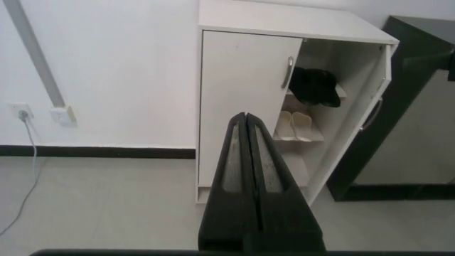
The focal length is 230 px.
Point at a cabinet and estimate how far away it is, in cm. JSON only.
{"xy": [246, 79], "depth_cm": 60.8}
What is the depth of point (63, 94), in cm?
91.4
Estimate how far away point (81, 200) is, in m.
0.984
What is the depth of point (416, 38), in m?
0.701
